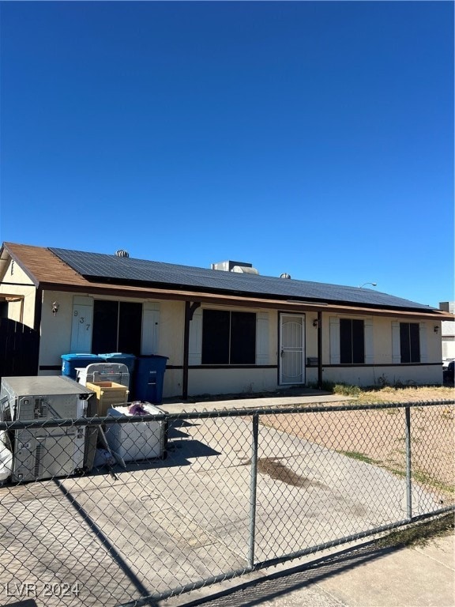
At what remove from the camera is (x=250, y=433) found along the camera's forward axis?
7.81 m

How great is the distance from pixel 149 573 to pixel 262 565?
82cm

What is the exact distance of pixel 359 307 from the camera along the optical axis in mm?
15156

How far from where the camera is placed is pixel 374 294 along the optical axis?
70.1 feet

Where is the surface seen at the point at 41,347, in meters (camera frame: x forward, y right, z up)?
(9.12, -4.00, -0.94)

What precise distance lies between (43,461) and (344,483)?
3569 mm

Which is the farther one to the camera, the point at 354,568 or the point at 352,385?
the point at 352,385

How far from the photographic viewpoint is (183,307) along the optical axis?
11297 millimetres

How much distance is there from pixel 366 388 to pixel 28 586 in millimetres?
12998

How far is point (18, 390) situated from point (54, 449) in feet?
2.61

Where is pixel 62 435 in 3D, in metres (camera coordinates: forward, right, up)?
(4.75, -1.85, -1.47)

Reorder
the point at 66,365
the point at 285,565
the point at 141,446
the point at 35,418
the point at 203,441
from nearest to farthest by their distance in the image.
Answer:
the point at 285,565 < the point at 35,418 < the point at 141,446 < the point at 203,441 < the point at 66,365

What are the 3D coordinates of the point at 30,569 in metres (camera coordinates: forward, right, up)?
(3.05, -1.42, -1.91)

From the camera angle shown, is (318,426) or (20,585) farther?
(318,426)

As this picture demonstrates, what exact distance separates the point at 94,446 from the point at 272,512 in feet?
7.46

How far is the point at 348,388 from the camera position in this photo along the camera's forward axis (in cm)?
1306

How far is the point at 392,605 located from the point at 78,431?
11.6ft

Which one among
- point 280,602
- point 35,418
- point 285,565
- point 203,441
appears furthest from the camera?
point 203,441

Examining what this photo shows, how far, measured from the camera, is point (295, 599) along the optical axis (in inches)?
109

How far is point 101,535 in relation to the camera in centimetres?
362

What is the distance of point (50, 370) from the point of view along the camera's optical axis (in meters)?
9.18

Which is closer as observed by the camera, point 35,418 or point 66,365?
point 35,418

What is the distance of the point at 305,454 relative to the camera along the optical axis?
646cm
